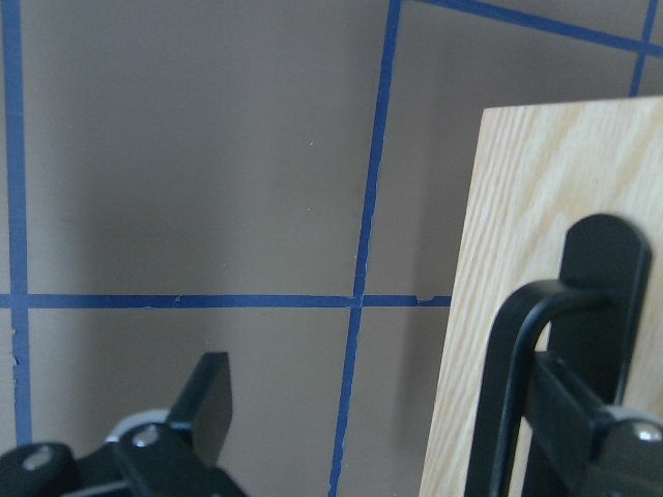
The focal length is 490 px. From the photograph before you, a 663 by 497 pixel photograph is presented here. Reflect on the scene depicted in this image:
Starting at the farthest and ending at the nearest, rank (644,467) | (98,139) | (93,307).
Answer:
(93,307) → (98,139) → (644,467)

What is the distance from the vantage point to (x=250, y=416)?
39.4 cm

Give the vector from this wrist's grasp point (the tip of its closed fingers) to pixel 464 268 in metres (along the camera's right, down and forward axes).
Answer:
(0.046, -0.029, 0.067)

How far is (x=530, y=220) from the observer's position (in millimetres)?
189

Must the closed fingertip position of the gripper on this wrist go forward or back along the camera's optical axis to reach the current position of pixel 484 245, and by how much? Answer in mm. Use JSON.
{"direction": "forward", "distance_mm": 54}

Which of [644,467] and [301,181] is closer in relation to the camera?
[644,467]

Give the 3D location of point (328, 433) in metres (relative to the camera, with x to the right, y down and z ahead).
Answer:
(-0.010, 0.162, 0.420)

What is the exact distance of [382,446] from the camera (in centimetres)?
44.1

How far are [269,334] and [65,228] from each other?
0.163 m

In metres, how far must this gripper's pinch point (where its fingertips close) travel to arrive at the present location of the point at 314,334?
0.239

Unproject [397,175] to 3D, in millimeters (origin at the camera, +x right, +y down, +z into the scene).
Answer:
(45, -56, 383)

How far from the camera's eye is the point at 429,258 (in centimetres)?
41.0

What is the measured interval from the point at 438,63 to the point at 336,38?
84mm

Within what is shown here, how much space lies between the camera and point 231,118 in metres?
0.335

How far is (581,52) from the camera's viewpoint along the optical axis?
408 millimetres

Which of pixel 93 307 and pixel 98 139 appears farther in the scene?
pixel 93 307

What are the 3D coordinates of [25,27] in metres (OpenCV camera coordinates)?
(-0.188, -0.131, 0.288)

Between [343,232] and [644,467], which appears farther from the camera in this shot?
[343,232]

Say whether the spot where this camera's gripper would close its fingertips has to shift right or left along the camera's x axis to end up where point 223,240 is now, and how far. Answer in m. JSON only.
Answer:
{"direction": "left", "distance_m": 0.097}

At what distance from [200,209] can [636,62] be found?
39.6 centimetres

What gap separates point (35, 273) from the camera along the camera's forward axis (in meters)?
0.321

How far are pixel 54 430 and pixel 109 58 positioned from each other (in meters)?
0.262

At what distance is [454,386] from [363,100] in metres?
0.222

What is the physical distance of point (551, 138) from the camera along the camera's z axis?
0.183 m

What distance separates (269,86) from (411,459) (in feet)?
1.156

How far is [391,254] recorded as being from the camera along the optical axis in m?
0.397

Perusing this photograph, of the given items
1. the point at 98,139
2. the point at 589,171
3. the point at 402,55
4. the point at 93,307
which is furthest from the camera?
the point at 402,55
